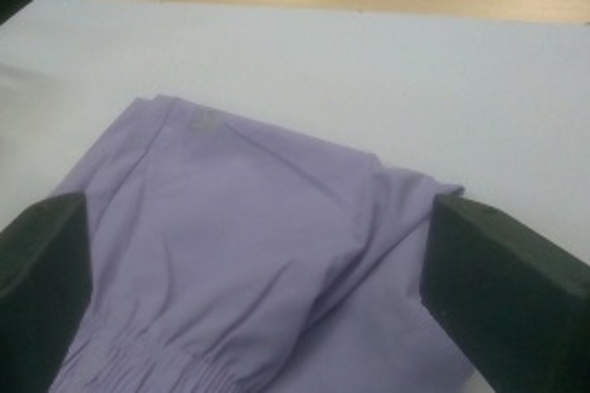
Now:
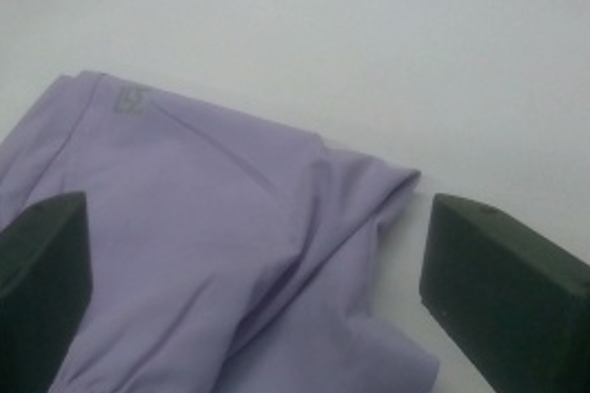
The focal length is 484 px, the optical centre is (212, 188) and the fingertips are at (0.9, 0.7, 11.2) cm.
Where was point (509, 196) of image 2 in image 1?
[543, 210]
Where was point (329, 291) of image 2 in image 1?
[391, 277]
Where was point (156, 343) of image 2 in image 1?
[243, 313]
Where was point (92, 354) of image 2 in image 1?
[185, 321]
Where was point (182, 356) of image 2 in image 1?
[266, 325]
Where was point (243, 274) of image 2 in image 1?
[317, 261]
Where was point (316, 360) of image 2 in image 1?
[382, 332]
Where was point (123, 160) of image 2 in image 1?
[196, 171]
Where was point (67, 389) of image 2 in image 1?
[165, 350]
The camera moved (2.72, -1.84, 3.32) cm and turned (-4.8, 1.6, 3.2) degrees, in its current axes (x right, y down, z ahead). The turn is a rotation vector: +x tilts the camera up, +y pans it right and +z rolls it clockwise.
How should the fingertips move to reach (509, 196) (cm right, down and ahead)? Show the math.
Match in image 1: (543, 210)
Lens distortion: small
With the camera's turn undone = (543, 210) rotated by (4.8, -1.6, -3.2) degrees = (524, 152)
Shift in y = 152 - 196 = -44 px
Pixels from centre = 152 - 188 = -36 px
Depth = (focal length × move down - pixels from centre × move ahead) / shift = (484 × (-1.84) - (-36) × 3.32) / (-44) = (-890.56 - (-119.52)) / (-44) = -771.04 / (-44) = 17.5 cm
Right of the camera = (x - centre x) × depth / focal length = (509 - 212) × 17.5 / 484 = 10.7 cm
Down from the camera = (y - centre y) × depth / focal length = (196 - 188) × 17.5 / 484 = 0.3 cm
Offset = (right, down, depth) - fingertips = (10.7, 0.3, 17.5) - (0.9, 0.7, 11.2) = (9.8, -0.4, 6.3) cm
Between the fingers? no
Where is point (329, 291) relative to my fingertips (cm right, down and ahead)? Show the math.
Match in image 1: (391, 277)
Lens distortion: small
With the camera's turn undone = (391, 277) rotated by (4.8, -1.6, -3.2) degrees = (377, 225)
Shift in y = 225 - 291 = -66 px
Pixels from centre = 225 - 188 = 37 px
Depth = (focal length × move down - pixels from centre × move ahead) / shift = (484 × (-1.84) - 37 × 3.32) / (-66) = (-890.56 - 122.84) / (-66) = -1013.4 / (-66) = 15.4 cm
Right of the camera = (x - centre x) × depth / focal length = (329 - 212) × 15.4 / 484 = 3.7 cm
Down from the camera = (y - centre y) × depth / focal length = (291 - 188) × 15.4 / 484 = 3.3 cm
Offset = (right, down, depth) - fingertips = (3.7, 3.3, 15.4) - (0.9, 0.7, 11.2) = (2.8, 2.6, 4.2) cm
Between the fingers? no
